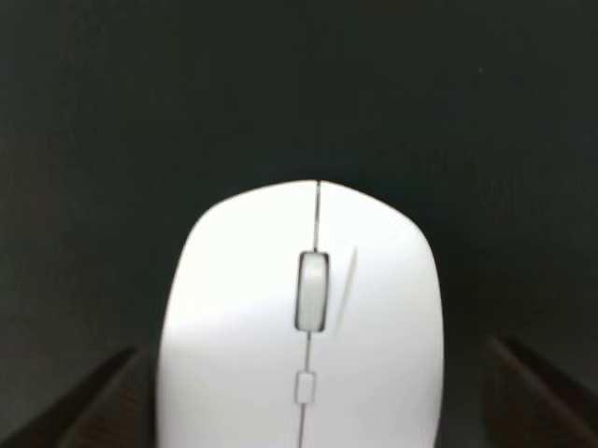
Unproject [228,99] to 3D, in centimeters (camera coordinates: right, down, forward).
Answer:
(-1.7, -2.9, 13.3)

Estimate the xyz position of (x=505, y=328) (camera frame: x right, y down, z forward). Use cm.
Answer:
(5.2, 2.6, 14.6)

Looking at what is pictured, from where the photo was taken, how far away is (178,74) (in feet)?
0.433

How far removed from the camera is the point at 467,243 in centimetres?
14.2

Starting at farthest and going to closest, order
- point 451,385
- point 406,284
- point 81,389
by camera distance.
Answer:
point 451,385, point 406,284, point 81,389

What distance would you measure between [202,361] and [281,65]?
0.069 metres

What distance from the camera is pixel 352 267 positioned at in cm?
11.6

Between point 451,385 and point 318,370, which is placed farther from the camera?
point 451,385

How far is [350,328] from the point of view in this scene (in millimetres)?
115

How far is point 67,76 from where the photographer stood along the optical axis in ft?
0.427

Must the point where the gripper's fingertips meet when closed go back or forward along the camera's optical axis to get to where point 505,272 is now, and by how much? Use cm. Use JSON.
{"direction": "forward", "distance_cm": 2.4}

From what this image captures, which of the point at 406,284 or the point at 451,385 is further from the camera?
the point at 451,385

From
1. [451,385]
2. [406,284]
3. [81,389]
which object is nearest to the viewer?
[81,389]

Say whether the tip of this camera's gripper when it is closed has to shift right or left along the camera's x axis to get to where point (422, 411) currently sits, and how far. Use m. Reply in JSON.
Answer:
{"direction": "right", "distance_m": 0.022}

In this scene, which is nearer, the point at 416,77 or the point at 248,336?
the point at 248,336

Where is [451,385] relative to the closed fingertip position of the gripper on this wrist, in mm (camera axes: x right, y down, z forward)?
(36, 11, 26)

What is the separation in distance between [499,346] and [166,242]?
78mm

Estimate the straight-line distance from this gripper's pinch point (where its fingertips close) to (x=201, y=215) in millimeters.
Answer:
45

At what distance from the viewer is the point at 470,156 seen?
0.139m

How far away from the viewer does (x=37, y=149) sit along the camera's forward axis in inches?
5.20

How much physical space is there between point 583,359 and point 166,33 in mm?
132

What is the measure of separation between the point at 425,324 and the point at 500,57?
2.63 inches

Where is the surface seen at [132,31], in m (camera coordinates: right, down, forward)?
(-0.038, -0.044, 0.130)

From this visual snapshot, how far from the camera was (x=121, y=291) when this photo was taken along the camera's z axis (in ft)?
0.451

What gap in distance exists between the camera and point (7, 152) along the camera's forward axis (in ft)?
0.432

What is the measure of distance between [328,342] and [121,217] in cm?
5.8

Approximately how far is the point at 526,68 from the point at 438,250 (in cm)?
4.8
